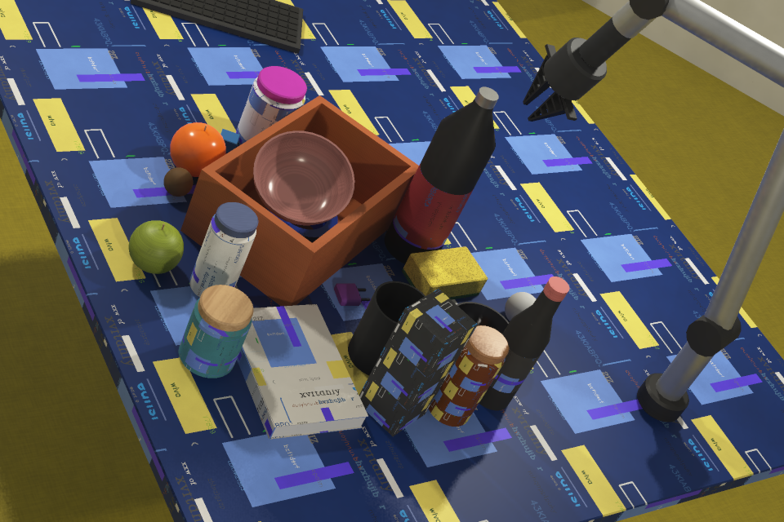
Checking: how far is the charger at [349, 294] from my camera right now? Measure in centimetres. 189 centimeters
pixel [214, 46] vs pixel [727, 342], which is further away pixel [214, 46]
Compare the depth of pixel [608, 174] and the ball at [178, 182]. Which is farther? pixel [608, 174]
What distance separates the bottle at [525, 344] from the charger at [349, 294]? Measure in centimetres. 28 centimeters
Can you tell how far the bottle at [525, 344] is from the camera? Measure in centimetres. 176 centimeters
